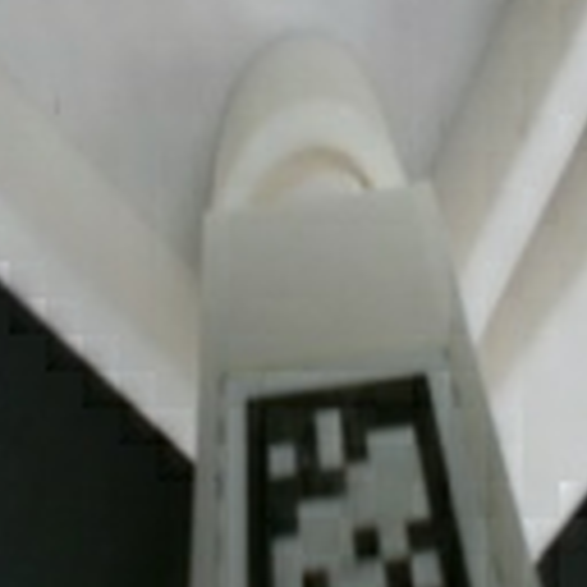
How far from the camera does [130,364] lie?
4.73 inches

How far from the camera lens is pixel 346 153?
10.7cm

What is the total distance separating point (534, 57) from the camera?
0.121m

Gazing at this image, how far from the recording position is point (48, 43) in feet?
0.417

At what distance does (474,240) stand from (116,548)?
83mm

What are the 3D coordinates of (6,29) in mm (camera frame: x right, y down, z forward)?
(-49, -25, 126)

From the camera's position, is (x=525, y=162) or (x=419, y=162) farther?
(x=419, y=162)

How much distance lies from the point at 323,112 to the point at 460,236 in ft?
0.105

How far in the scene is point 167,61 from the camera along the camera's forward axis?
129 millimetres

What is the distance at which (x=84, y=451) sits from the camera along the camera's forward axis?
14.7cm

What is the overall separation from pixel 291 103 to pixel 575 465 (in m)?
0.061

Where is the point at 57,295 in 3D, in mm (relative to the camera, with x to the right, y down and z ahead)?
(-38, 0, 117)

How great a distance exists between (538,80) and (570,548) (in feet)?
0.235

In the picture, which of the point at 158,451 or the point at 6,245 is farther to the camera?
the point at 158,451

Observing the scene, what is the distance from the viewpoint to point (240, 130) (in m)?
0.114

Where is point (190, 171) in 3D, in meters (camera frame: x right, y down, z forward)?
(-0.019, -0.013, 0.134)

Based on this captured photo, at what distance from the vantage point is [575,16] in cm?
11.4

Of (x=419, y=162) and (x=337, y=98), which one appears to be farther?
(x=419, y=162)

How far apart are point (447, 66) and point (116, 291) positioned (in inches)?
2.49

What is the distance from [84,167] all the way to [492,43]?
7.5 centimetres

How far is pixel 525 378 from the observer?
4.69 inches
